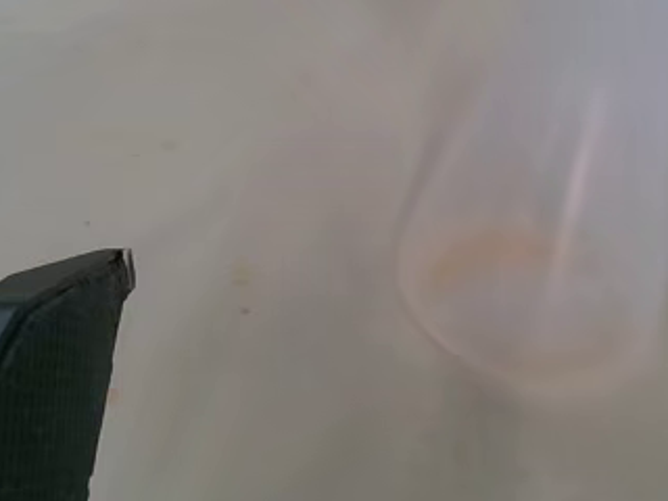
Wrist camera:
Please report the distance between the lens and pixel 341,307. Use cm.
27.9
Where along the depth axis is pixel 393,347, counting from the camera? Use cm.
26.6
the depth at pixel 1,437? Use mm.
69
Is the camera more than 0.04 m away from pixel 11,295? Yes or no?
Yes.
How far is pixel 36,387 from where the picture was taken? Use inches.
3.0
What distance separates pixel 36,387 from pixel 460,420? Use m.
0.184
